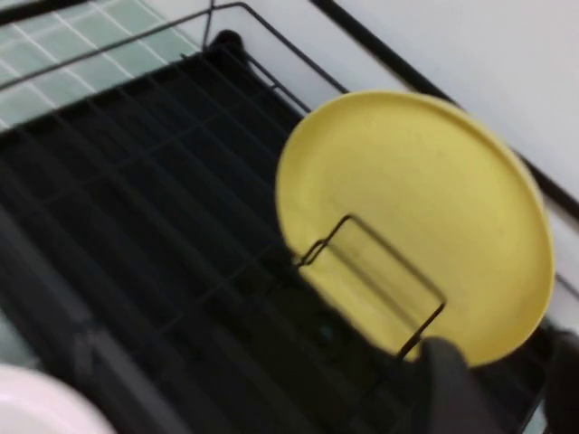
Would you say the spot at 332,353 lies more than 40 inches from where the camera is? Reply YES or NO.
NO
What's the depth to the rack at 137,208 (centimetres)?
around 42.4 centimetres
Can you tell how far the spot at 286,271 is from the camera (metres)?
around 0.431 metres
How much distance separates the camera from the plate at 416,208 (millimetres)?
around 386 millimetres
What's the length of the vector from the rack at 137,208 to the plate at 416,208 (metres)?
around 0.211 metres
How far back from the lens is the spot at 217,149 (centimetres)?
around 47.9 centimetres
